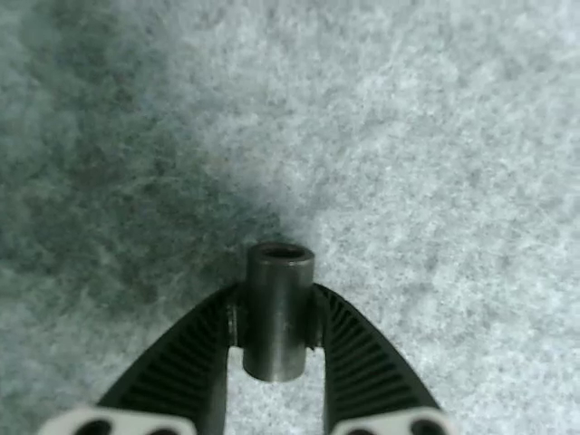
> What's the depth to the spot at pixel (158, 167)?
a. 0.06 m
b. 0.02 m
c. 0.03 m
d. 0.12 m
d.
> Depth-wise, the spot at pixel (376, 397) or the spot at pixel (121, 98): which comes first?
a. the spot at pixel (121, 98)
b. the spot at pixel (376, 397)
b.
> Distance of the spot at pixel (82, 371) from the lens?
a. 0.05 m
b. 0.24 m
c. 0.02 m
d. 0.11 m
d.
